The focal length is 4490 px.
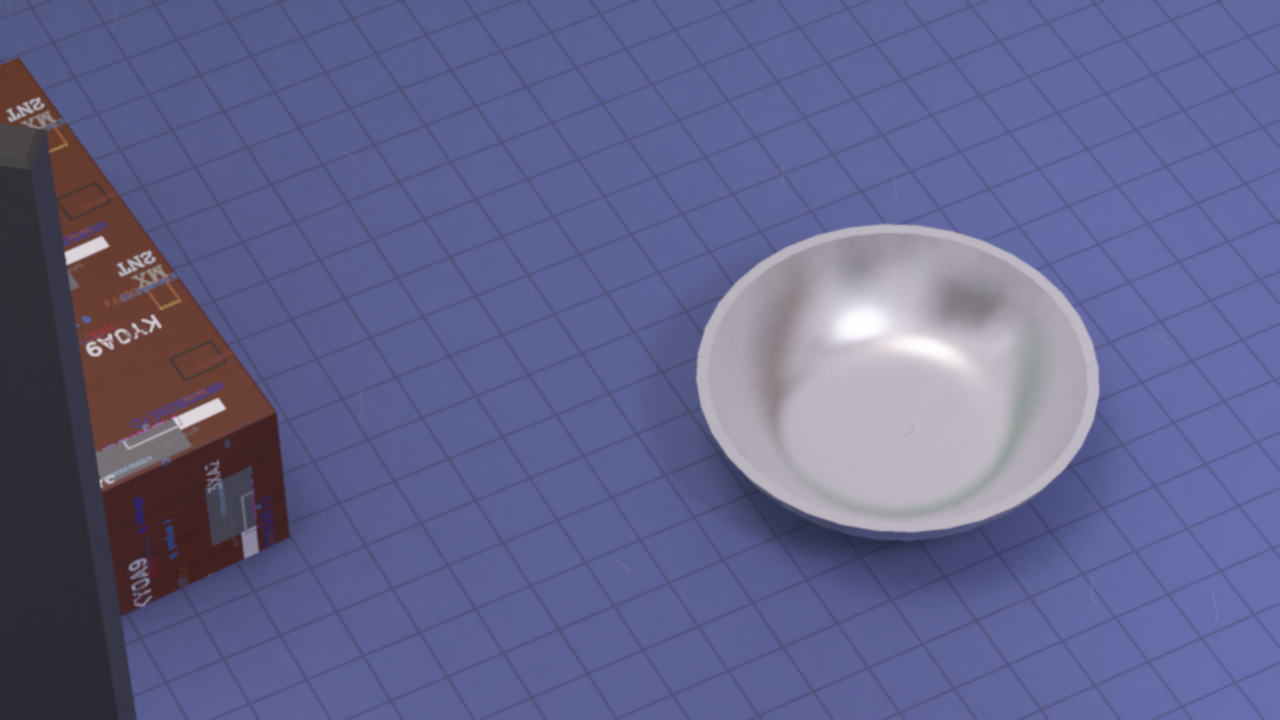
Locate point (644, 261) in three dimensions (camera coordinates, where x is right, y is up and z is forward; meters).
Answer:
(0.001, 0.027, 1.236)

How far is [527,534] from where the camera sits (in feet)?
3.852

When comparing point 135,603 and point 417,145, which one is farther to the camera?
point 417,145

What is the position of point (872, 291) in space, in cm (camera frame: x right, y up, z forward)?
(6.3, 1.8, 120.9)

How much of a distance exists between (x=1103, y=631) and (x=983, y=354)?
0.298ft

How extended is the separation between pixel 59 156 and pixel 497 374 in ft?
0.428

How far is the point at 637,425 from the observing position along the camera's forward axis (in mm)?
1198

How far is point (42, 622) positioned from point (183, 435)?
15.99 inches

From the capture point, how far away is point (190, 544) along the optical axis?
3.778 ft

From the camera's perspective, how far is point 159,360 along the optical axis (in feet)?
3.753

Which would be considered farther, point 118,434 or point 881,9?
point 881,9

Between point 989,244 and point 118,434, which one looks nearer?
point 118,434

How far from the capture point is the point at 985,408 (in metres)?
1.196

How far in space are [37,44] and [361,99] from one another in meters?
0.097

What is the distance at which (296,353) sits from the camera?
121.5cm

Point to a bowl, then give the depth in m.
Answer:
[897, 380], 1.202 m

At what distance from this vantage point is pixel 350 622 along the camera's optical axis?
1.156 meters

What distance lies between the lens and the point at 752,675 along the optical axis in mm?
1144
